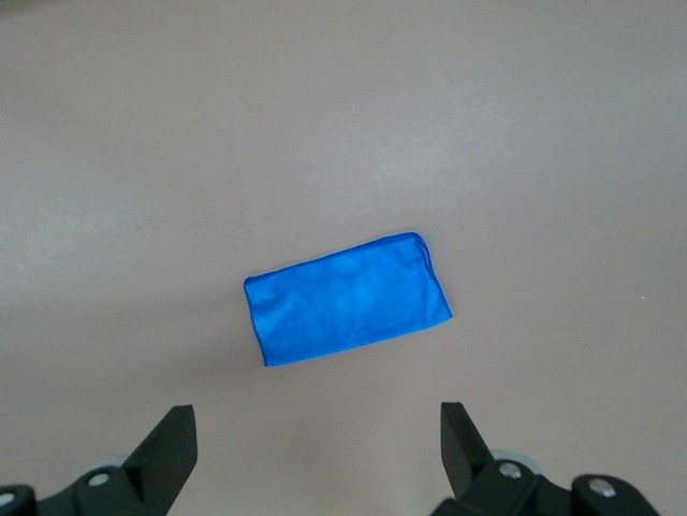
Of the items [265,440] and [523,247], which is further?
[265,440]

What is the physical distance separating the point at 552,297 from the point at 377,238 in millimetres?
281

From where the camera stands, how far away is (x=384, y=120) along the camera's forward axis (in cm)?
60.4

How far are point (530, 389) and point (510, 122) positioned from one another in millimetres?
408

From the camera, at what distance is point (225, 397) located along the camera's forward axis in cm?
65.8

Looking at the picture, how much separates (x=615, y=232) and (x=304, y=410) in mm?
546

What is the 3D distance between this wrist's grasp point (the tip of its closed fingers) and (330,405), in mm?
522

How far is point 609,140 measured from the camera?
0.598 m

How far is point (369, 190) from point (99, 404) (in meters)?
0.551

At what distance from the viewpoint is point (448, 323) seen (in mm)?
637

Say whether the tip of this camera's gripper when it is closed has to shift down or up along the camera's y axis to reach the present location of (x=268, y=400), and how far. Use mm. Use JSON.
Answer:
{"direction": "down", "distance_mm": 163}

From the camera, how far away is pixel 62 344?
25.81 inches

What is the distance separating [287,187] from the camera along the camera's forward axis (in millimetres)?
619

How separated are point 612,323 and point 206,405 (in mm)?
645

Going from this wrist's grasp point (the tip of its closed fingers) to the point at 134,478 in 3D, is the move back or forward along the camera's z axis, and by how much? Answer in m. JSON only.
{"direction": "back", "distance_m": 0.051}

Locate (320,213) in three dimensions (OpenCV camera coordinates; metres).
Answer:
(-0.039, -0.069, 0.623)

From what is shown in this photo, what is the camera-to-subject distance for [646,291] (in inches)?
24.48

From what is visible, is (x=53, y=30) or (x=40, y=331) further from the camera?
(x=40, y=331)

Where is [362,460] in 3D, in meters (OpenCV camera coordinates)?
(0.026, 0.323, 0.665)

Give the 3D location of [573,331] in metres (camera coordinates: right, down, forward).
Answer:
(0.349, 0.110, 0.632)

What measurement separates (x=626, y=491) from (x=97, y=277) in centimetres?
71.1

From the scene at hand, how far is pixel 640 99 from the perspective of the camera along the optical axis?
1.937 feet

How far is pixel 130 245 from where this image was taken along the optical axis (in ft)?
2.083

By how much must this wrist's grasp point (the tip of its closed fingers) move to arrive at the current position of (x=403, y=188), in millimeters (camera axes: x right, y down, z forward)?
(95, -165, 452)
